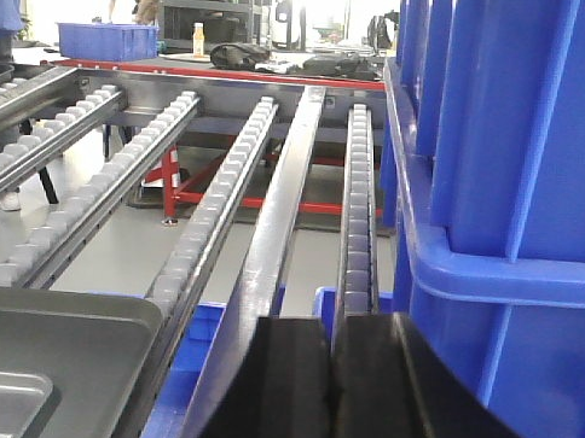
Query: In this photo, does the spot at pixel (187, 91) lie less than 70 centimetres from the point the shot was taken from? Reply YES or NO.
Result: NO
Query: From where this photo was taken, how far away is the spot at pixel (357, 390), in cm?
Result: 8.8 centimetres
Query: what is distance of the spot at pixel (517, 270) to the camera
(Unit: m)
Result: 0.260 metres
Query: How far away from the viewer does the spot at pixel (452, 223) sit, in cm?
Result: 27.5 centimetres
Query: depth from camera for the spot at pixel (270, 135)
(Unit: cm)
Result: 112.6 centimetres
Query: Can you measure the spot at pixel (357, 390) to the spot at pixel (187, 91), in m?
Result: 1.192 metres
